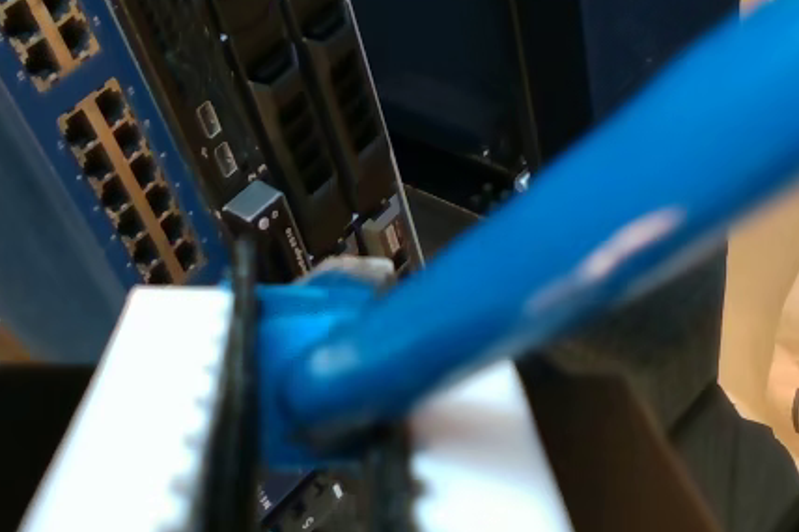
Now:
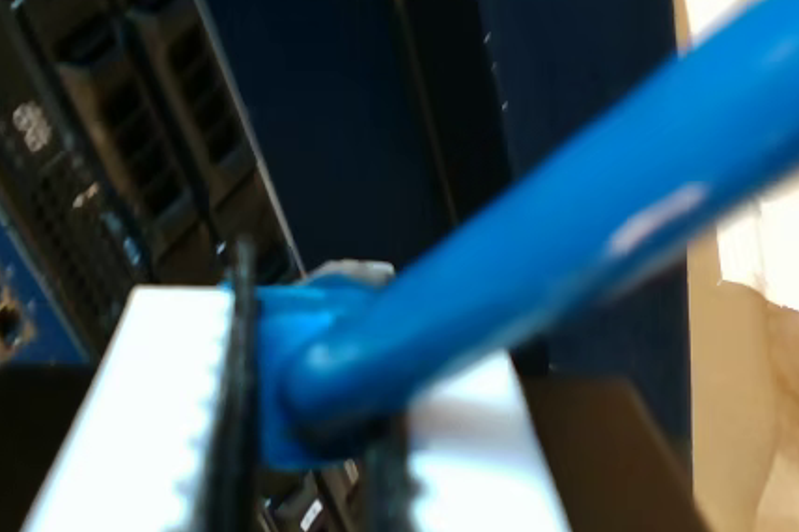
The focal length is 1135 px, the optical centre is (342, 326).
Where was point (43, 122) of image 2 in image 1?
out of view
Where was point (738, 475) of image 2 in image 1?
[768, 276]
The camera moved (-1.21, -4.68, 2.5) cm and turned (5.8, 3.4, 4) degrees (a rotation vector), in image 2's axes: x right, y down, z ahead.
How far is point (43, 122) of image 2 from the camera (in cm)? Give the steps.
Match in image 1: out of view, so can't triangulate
Depth ≈ 31.6 cm
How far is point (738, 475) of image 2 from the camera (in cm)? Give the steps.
Match in image 1: (768, 276)
Lens distortion: small
With the camera's turn undone = (768, 276) rotated by (-5.8, -3.4, -4) degrees = (692, 364)
Shift in y = 364 − 475 = -111 px
Pixels from centre = 364 − 326 = 38 px
Depth = (focal length × move down − pixels from centre × move ahead) / shift = (1135 × (-4.68) − 38 × 2.5) / (-111) = (-5311.8 − 95) / (-111) = -5406.8 / (-111) = 48.7 cm
